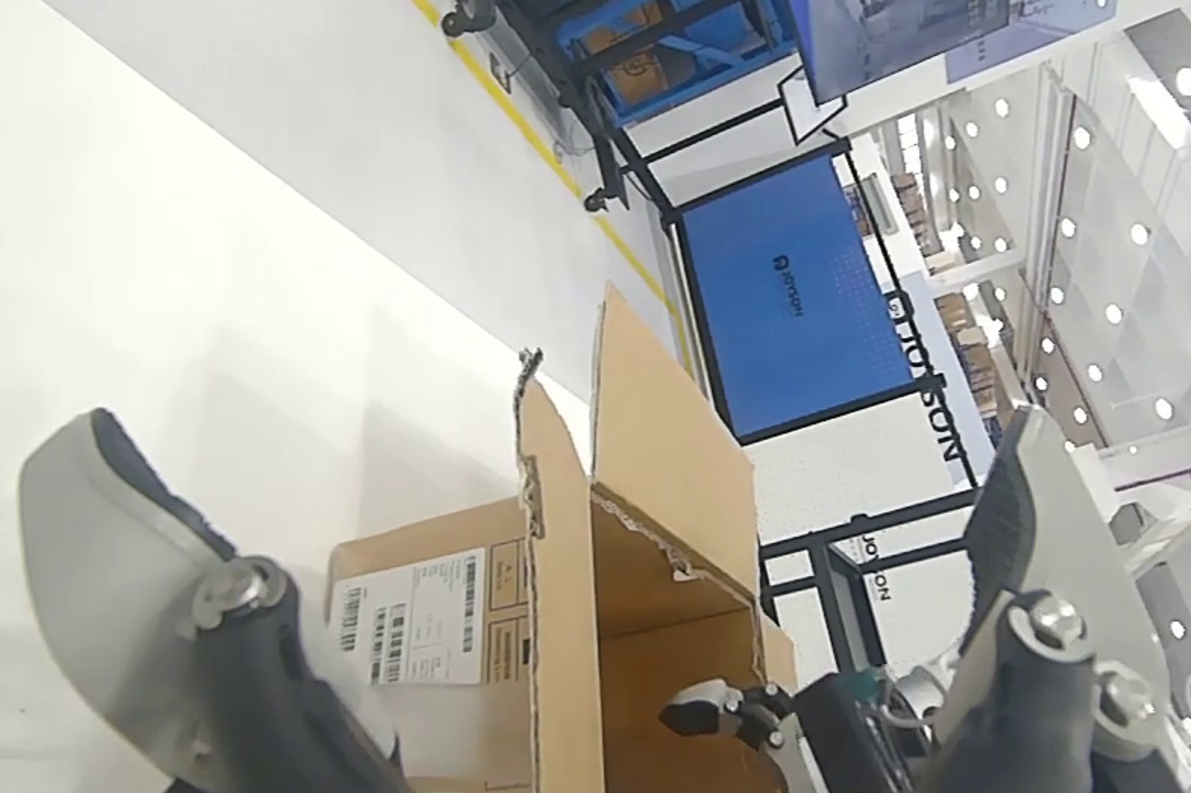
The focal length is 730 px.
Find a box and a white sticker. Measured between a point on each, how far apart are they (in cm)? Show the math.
Box: pixel (616, 587), depth ≈ 49.6 cm
White sticker: pixel (407, 625), depth ≈ 35.0 cm
Gap in the image plane ≈ 9.6 cm
Depth gap = 49.6 - 35.0 = 14.6 cm
Distance = √(gap in the image plane² + depth gap²) = √(9.6² + 14.6²) = 17.5 cm
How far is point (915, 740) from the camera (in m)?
0.398
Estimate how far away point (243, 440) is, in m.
0.370
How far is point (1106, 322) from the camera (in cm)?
580.5
